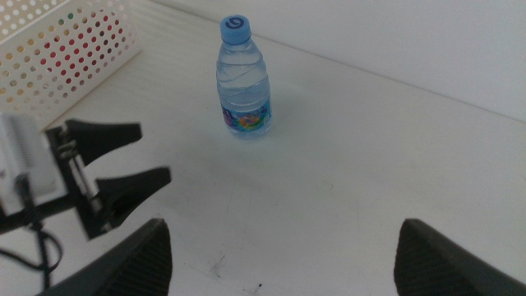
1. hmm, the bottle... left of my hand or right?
left
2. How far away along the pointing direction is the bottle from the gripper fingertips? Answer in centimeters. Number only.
32.8
